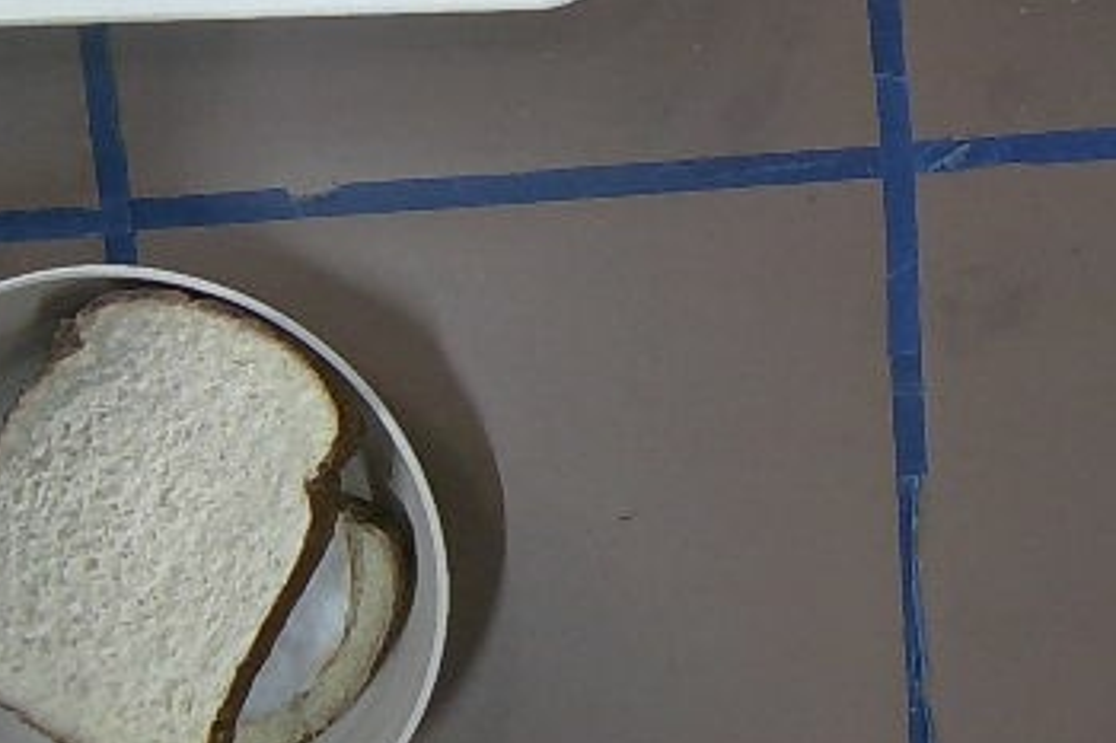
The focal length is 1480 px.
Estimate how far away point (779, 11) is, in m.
0.454
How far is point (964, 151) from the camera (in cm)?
45.9
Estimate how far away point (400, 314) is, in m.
0.467
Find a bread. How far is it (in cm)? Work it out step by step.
Position in the image: (122, 559)
Edge pixels: (48, 731), (243, 312)
Size in pixels = sqrt((243 - 48)**2 + (731 - 312)**2) = 462 px
Physical size ~ 13.5 cm
Distance from the camera = focal length * physical size / size in pixels = 1480 * 13.5 / 462 = 43.2 cm
